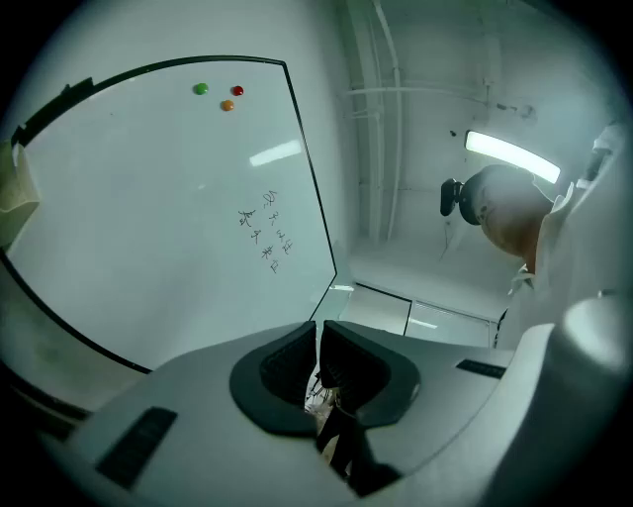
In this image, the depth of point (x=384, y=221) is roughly 2.56 m.
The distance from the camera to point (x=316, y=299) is 0.92 m.
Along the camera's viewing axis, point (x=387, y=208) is 2.36 m out.
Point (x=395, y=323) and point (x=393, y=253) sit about 1.19 m from each other.
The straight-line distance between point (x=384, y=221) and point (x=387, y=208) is 0.27 m.
